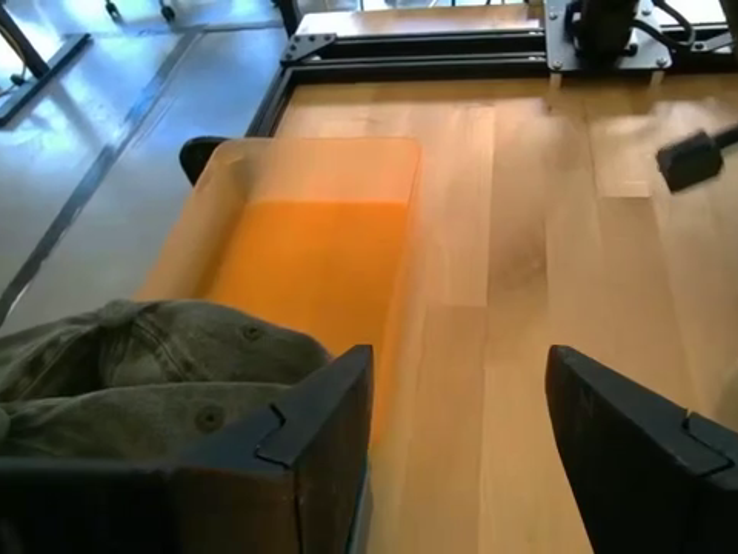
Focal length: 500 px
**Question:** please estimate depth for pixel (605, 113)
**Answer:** Around 49.5 cm.

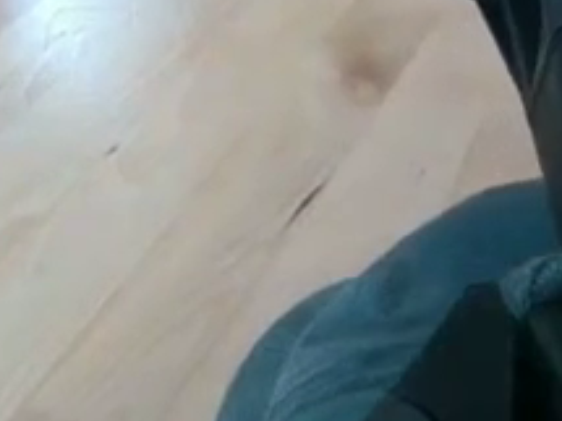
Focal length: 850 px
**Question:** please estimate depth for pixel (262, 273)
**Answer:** Around 33.2 cm.

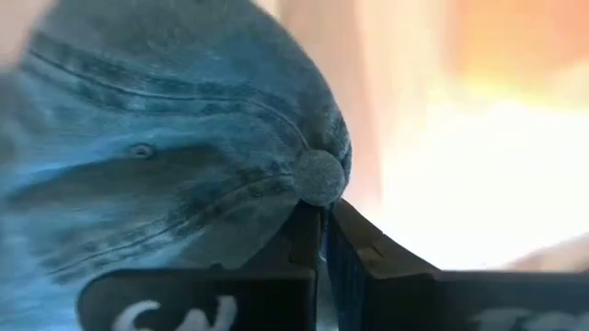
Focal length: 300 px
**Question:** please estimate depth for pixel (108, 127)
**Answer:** Around 16.5 cm.

